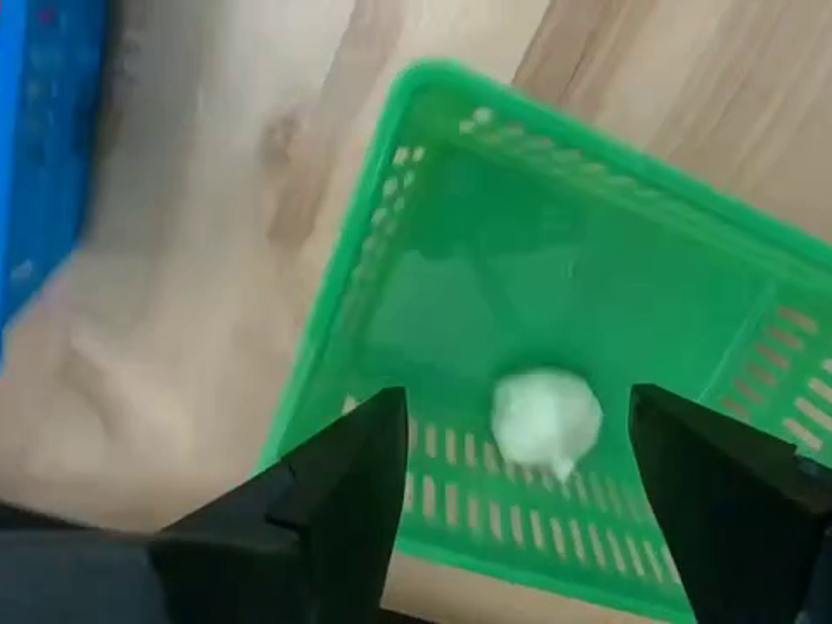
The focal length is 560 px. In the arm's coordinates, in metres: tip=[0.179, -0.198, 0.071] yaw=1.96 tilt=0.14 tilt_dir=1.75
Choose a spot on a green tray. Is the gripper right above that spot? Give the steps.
Green tray: at (423, 226)
Going straight down, the gripper lands at: (463, 290)
Offset right in the picture ≈ -0.012 m
Offset up in the picture ≈ 0.020 m
Picture right, in the arm's axes = (cos(yaw), sin(yaw)) = (cos(1.96), sin(1.96)) = (-0.379, 0.925)
Picture up, in the arm's axes = (-sin(yaw), cos(yaw)) = (-0.925, -0.379)
Move = offset right × picture right + offset up × picture up = -0.012 × (-0.379, 0.925) + 0.020 × (-0.925, -0.379) = (-0.014, -0.019) m
Target = tip + move = (0.179, -0.198) + (-0.014, -0.019) = (0.165, -0.217) m
Distance to move = √((-0.014)² + (-0.019)²) = 0.024 m
Lined up (within 0.02 m)? 0.024 ≥ 0.02, so no
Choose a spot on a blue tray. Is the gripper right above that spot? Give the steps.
Blue tray: at (9, 226)
Going straight down, the gripper lands at: (463, 290)
Offset right in the picture ≈ -0.096 m
Offset up in the picture ≈ 0.034 m
Picture right, in the arm's axes = (cos(yaw), sin(yaw)) = (cos(1.96), sin(1.96)) = (-0.379, 0.925)
Picture up, in the arm's axes = (-sin(yaw), cos(yaw)) = (-0.925, -0.379)
Move = offset right × picture right + offset up × picture up = -0.096 × (-0.379, 0.925) + 0.034 × (-0.925, -0.379) = (0.005, -0.102) m
Target = tip + move = (0.179, -0.198) + (0.005, -0.102) = (0.184, -0.300) m
Distance to move = √(0.005² + (-0.102)²) = 0.102 m
Lined up (within 0.02 m)? 0.102 ≥ 0.02, so no
